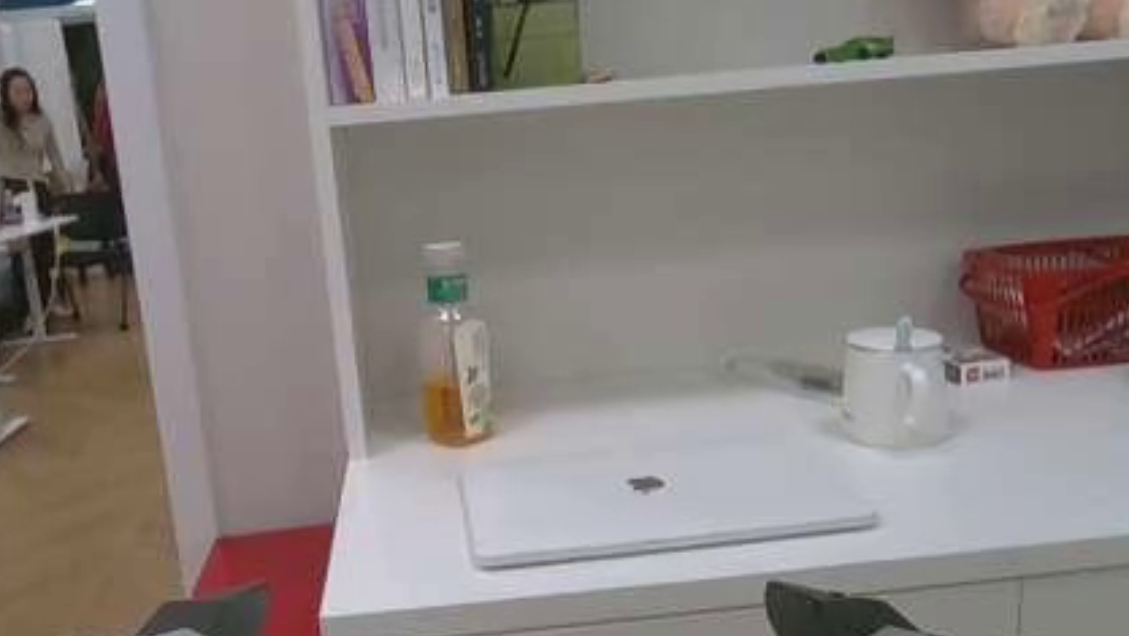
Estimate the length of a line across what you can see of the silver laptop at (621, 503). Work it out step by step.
Actual span ≈ 31.1 cm
Edge pixels: (466, 519), (841, 481)
Span in the image = √((841 - 466)² + (519 - 481)²) = 377 px
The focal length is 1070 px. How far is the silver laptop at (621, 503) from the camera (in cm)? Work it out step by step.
Depth = focal length × actual span / span in the image = 1070 × 31.1 / 377 = 88.3 cm
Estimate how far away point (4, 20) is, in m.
6.130
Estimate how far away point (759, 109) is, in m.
1.233
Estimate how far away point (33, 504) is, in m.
3.292
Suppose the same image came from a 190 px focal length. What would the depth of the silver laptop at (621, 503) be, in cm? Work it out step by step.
Depth = focal length × actual span / span in the image = 190 × 31.1 / 377 = 15.7 cm
